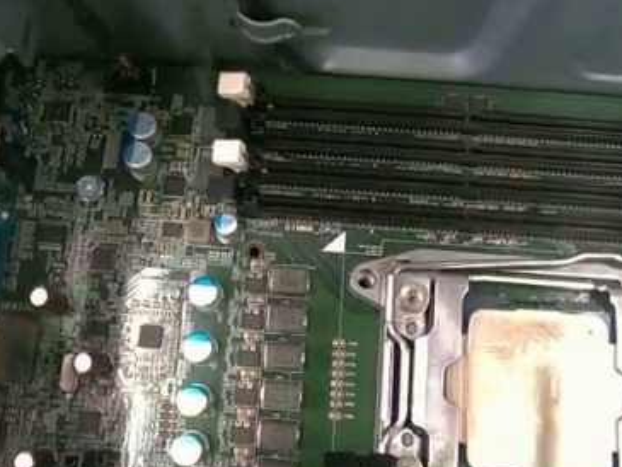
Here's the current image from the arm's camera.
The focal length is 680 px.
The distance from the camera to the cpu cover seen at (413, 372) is 7.2 inches.
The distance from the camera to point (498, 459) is 6.9 inches.
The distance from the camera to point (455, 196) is 7.8 inches.
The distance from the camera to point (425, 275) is 7.5 inches.
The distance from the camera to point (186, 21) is 7.2 inches.
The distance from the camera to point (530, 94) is 8.1 inches.
